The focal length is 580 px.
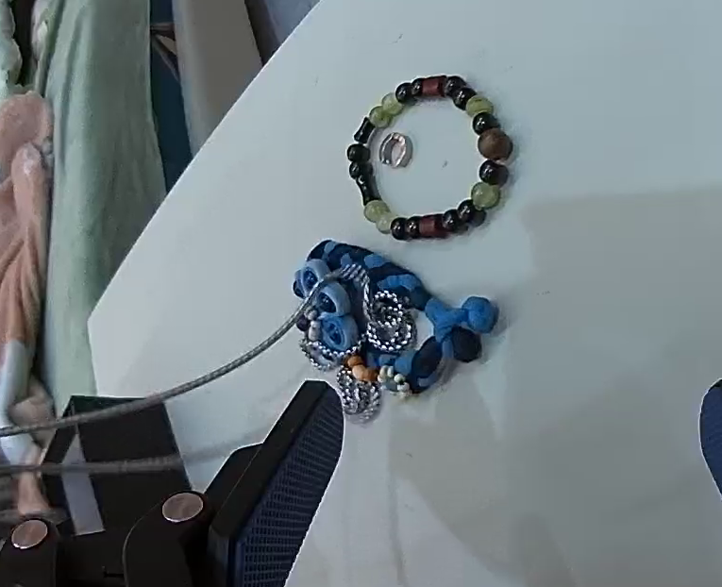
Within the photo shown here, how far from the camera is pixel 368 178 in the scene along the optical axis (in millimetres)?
208

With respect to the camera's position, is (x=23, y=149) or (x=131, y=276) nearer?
(x=131, y=276)

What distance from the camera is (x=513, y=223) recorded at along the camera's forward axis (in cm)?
16.5

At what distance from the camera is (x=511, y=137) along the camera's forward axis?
0.167m

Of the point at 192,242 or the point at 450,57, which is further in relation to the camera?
the point at 192,242

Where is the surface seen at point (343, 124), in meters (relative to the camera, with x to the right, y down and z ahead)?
(-0.009, -0.066, 0.225)

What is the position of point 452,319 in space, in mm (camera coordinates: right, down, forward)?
(27, 8, 169)

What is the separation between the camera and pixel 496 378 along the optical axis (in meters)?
0.166

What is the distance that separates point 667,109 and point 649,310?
0.054m

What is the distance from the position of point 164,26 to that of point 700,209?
2.799 feet

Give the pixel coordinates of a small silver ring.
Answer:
[394, 151]

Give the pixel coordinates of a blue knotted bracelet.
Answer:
(405, 315)

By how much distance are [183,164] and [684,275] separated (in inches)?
24.19

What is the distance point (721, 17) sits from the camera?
0.118m

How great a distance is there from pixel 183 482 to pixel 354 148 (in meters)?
0.200

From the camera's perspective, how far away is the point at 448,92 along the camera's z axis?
18.0 cm

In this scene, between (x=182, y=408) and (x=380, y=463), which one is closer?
(x=380, y=463)

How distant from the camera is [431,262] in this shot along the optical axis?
187mm

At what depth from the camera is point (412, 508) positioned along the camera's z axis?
0.617ft
